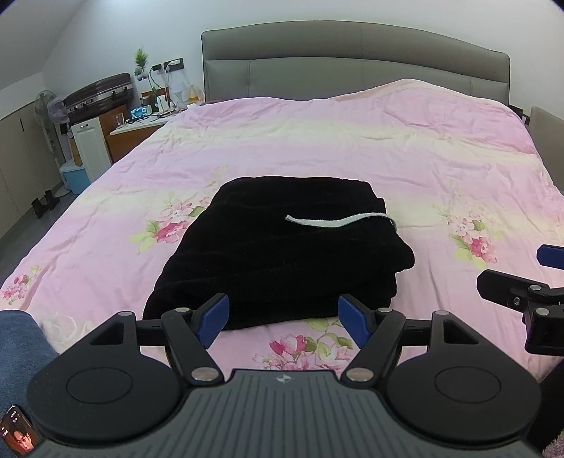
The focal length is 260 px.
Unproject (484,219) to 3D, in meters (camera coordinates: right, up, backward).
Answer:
(0.417, 0.033, -0.423)

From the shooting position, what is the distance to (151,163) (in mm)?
690

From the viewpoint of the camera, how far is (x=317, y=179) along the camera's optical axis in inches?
17.01

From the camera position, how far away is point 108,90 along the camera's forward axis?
4.309ft

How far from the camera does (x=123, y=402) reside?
43 millimetres

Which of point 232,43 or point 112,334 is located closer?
point 112,334

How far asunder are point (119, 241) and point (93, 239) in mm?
77

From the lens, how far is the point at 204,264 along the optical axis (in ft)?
0.98

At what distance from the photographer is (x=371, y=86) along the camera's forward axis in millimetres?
1138

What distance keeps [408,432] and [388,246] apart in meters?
0.27

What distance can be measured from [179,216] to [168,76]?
63.90 inches

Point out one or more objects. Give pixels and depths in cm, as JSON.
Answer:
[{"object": "bed", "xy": [405, 148], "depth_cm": 67.5}, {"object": "white drawstring", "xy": [338, 221], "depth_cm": 34.5}, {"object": "black pants", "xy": [282, 254], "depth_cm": 30.5}]

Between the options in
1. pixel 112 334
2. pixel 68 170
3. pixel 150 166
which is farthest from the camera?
pixel 68 170

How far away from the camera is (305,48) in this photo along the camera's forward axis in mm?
1153

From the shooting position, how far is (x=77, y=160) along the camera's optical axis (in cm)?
165.0

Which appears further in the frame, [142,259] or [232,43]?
[232,43]

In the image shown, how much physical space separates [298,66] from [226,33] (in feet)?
1.71

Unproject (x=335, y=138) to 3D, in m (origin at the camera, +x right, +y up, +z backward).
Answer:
(0.156, 0.295, -0.742)
